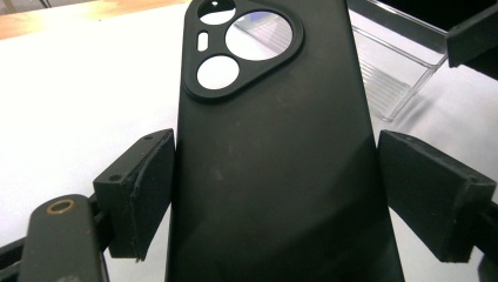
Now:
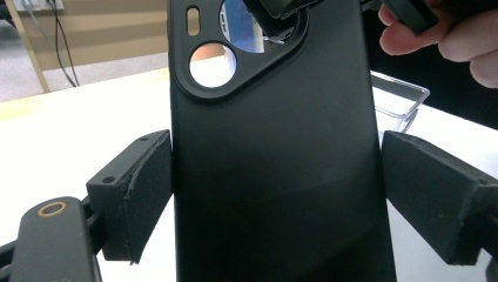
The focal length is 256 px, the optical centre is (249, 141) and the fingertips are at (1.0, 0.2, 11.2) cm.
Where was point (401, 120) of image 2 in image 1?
[430, 70]
